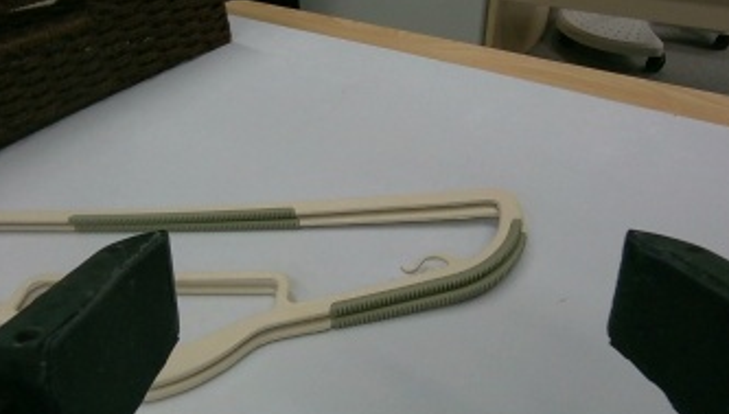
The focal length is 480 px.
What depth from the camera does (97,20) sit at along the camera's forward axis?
1.336 feet

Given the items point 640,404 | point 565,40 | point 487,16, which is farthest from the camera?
point 565,40

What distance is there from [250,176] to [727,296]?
0.990 ft

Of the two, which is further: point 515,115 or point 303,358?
point 515,115

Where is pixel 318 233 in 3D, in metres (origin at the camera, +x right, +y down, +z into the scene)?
(-0.028, 0.016, 0.291)

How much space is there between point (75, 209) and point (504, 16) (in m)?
1.48

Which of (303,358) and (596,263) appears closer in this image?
(303,358)

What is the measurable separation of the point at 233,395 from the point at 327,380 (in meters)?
0.04

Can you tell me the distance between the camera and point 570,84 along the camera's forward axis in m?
0.45

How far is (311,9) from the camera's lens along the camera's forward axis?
1.78 metres

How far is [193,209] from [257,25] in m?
0.34

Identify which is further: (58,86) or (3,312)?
(58,86)

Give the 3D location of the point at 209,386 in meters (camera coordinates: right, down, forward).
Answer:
(-0.072, 0.083, 0.215)

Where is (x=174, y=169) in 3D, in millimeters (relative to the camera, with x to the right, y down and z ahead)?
(-142, -27, 349)

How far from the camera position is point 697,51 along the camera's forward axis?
5.809 ft

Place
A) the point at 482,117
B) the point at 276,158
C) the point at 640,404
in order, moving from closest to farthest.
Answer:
the point at 640,404 → the point at 276,158 → the point at 482,117

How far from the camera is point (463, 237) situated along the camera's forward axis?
0.28 m

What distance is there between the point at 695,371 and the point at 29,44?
46.1 centimetres

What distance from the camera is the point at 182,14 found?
471 mm

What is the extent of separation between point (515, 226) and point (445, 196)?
1.89 inches

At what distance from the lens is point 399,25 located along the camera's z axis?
5.326ft

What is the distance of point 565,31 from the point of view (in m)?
1.76

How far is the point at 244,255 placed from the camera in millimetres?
280
